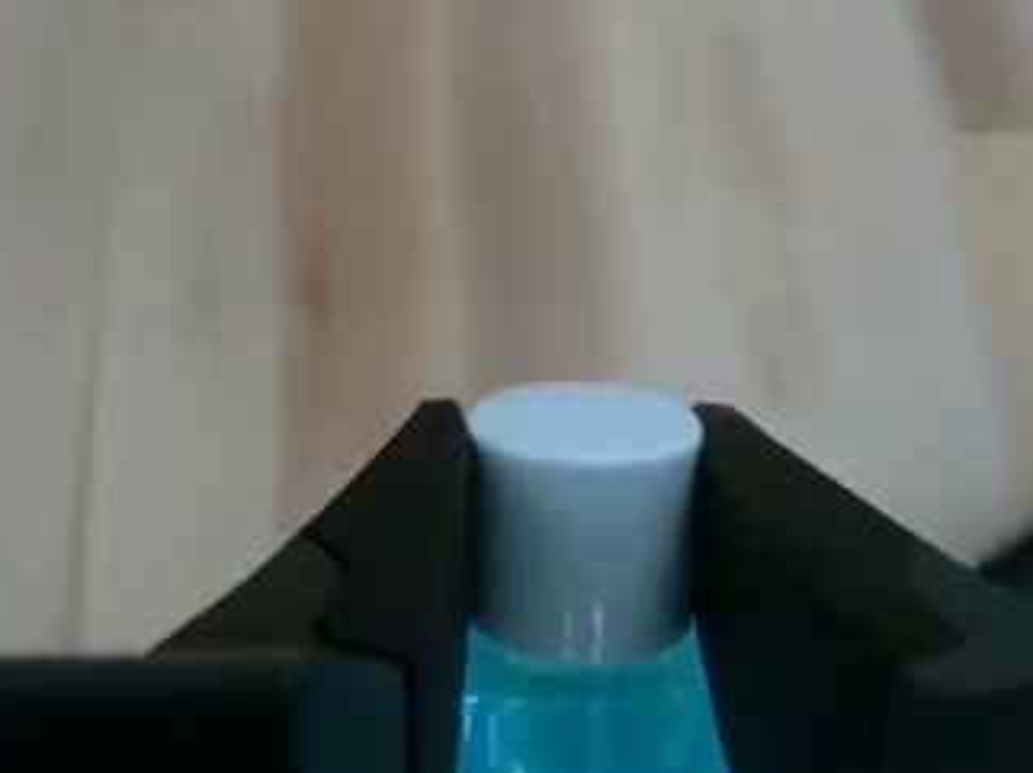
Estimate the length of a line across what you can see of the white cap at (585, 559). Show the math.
Physical size ≈ 2.6 cm
Edge pixels: (585, 383), (585, 662)
Size in the image = 662 - 383 = 279 px
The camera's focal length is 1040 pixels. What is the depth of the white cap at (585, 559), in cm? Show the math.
Distance = focal length * physical size / size in the image = 1040 * 2.6 / 279 = 9.7 cm
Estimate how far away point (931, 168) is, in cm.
27.2
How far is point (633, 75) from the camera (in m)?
0.279
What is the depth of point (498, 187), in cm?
26.6
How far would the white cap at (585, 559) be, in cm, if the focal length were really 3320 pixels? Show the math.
Distance = focal length * physical size / size in the image = 3320 * 2.6 / 279 = 30.9 cm
